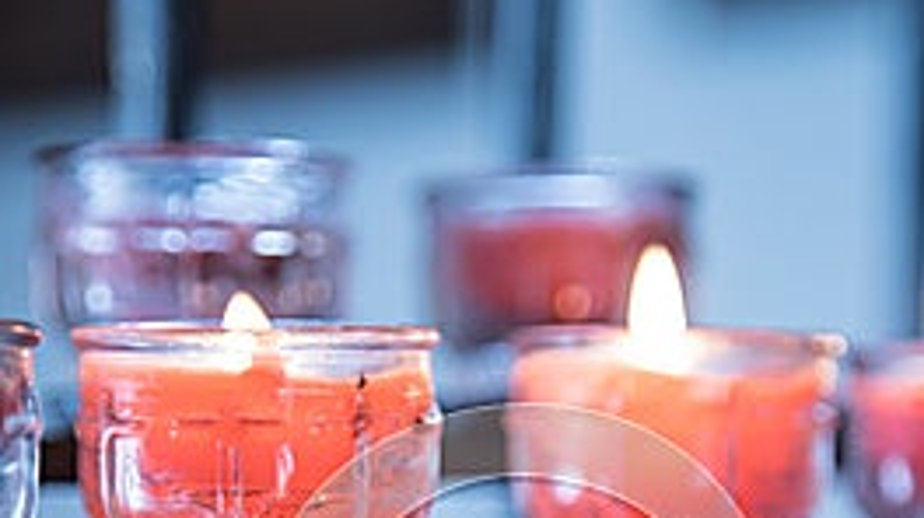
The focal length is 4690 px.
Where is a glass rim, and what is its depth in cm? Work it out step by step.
Position in the image: (271, 337)
Edges: (71, 334), (439, 337)
Span in the image = sqrt((439 - 71)^2 + (337 - 334)^2) = 368 px
Actual span: about 5.8 cm
Distance from the camera = focal length * actual span / span in the image = 4690 * 5.8 / 368 = 73.9 cm
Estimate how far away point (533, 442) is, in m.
0.81
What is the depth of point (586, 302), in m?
0.98
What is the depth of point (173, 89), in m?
1.03
